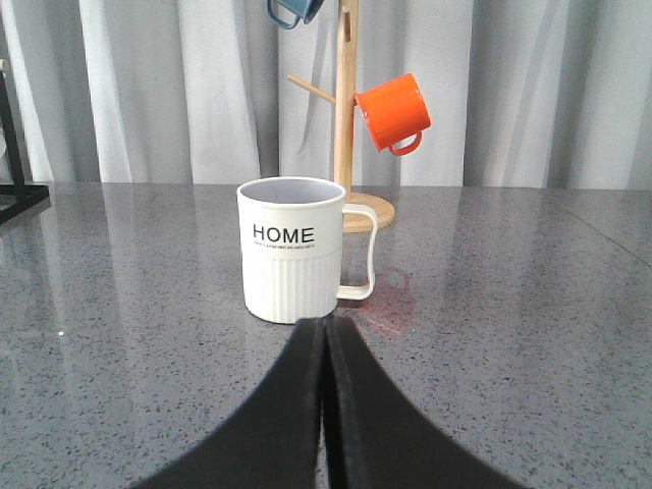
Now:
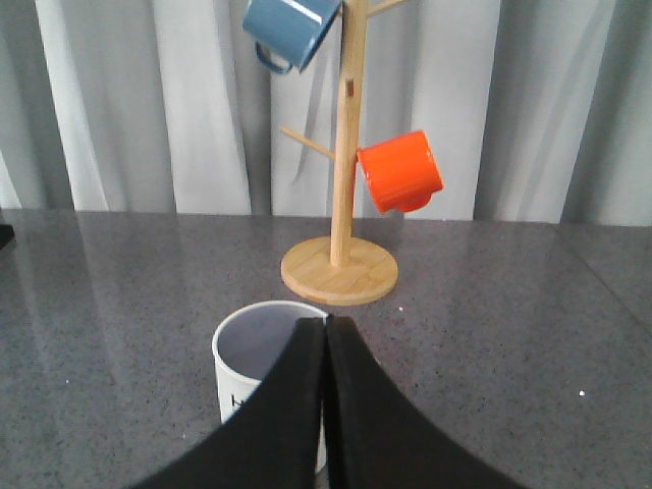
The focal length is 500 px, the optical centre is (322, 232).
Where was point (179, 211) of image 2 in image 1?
[195, 182]
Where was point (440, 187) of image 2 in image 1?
[429, 125]
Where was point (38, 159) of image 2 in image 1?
[70, 135]
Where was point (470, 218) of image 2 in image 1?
[460, 184]
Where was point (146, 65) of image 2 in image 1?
[170, 48]
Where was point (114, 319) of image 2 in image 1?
[141, 239]
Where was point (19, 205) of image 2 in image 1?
[52, 178]
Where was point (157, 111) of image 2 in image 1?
[178, 89]
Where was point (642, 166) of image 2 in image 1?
[613, 132]
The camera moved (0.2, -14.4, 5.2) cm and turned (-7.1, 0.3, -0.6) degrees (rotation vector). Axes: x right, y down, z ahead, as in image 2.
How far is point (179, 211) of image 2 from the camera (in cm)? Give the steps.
In image 1: (195, 182)
Lens distortion: small
Without the rotation = (195, 182) rotated by (7.1, -0.3, 0.6) degrees = (190, 117)
Parallax in y = 117 - 211 = -94 px
Pixels from centre = 117 - 232 = -115 px
Depth = (focal length × move down - pixels from centre × move ahead) / parallax = (500 × (-14.4) - (-115) × 5.2) / (-94) = (-7200 - (-598)) / (-94) = -6602 / (-94) = 70.2 cm
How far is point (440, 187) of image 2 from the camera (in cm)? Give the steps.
In image 1: (429, 125)
Lens distortion: small
Without the rotation = (429, 125) rotated by (7.1, -0.3, 0.6) degrees = (431, 59)
Parallax in y = 59 - 187 = -128 px
Pixels from centre = 59 - 232 = -173 px
Depth = (focal length × move down - pixels from centre × move ahead) / parallax = (500 × (-14.4) - (-173) × 5.2) / (-128) = (-7200 - (-899.6)) / (-128) = -6300.4 / (-128) = 49.2 cm
